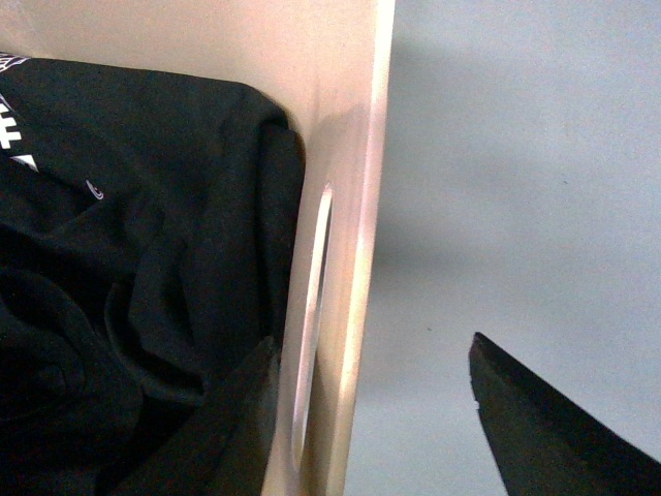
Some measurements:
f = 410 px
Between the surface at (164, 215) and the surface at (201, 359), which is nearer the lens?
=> surface at (201, 359)
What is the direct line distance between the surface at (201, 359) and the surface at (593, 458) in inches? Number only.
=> 6.5
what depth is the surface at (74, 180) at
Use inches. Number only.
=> 9.7
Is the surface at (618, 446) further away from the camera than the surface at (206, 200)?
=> no
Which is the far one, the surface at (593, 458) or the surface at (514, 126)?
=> surface at (514, 126)
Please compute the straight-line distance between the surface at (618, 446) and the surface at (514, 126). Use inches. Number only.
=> 12.3
